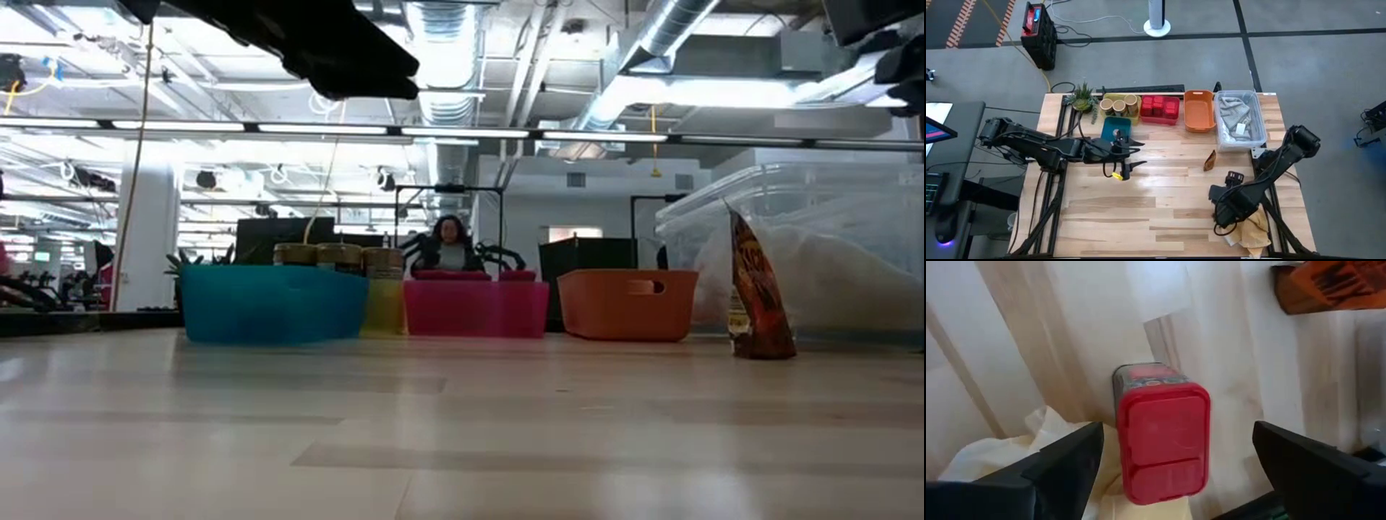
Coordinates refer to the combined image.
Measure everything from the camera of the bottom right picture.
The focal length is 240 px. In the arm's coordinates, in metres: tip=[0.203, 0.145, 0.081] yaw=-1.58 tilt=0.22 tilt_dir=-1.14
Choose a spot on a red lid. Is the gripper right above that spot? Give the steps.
Red lid: pixel (1163, 440)
Where the gripper would land: (1181, 432)
Offset right in the picture ≈ -0.009 m
Offset up in the picture ≈ -0.001 m
Picture right, in the arm's axes = (cos(yaw), sin(yaw)) = (cos(-1.58), sin(-1.58)) = (-0.009, -1.000)
Picture up, in the arm's axes = (-sin(yaw), cos(yaw)) = (1.000, -0.009)
Move = offset right · picture right + offset up · picture up = -0.009 · (-0.009, -1.000) + (-0.001) · (1.000, -0.009) = (-0.001, 0.009) m
Target = tip + move = (0.203, 0.145) + (-0.001, 0.009) = (0.202, 0.154) m
Length of the move = √((-0.001)² + 0.009²) = 0.009 m
Lined up (within 0.02 m)? 0.009 < 0.02, so yes
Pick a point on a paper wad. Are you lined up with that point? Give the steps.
Paper wad: pixel (990, 466)
Where the gripper would land: (1181, 432)
Offset right in the picture ≈ -0.101 m
Offset up in the picture ≈ -0.031 m
Picture right, in the arm's axes = (cos(yaw), sin(yaw)) = (cos(-1.58), sin(-1.58)) = (-0.009, -1.000)
Picture up, in the arm's axes = (-sin(yaw), cos(yaw)) = (1.000, -0.009)
Move = offset right · picture right + offset up · picture up = -0.101 · (-0.009, -1.000) + (-0.031) · (1.000, -0.009) = (-0.030, 0.101) m
Target = tip + move = (0.203, 0.145) + (-0.030, 0.101) = (0.173, 0.246) m
Length of the move = √((-0.030)² + 0.101²) = 0.105 m
Lined up (within 0.02 m)? 0.105 ≥ 0.02, so no
